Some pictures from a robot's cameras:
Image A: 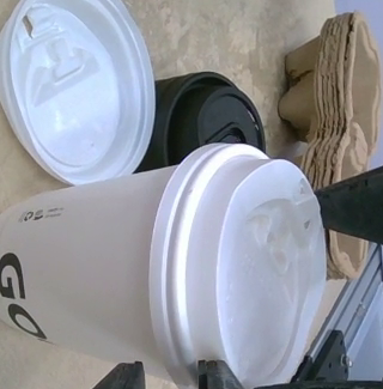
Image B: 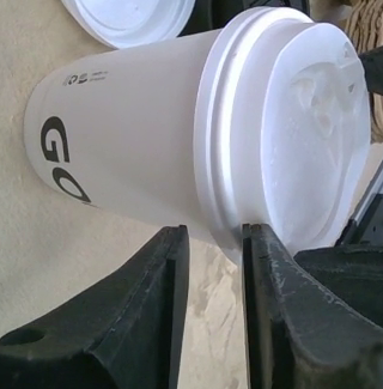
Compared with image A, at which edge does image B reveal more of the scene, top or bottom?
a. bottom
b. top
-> a
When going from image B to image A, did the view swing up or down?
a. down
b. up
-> b
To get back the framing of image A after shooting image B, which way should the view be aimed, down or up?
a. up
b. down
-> a
